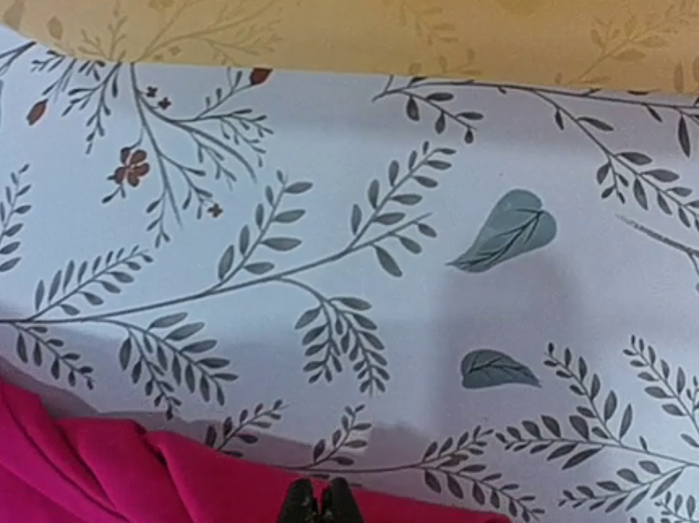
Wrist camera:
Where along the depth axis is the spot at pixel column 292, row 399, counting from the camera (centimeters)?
About 15.6 centimeters.
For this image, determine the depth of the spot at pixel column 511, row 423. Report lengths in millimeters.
Its depth is about 149 millimeters.
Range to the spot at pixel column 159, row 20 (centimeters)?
It's about 11.9 centimeters away.
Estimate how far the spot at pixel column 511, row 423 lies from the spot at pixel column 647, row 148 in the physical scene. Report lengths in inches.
About 3.6 inches, straight-line.
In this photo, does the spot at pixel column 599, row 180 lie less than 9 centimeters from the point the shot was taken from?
No
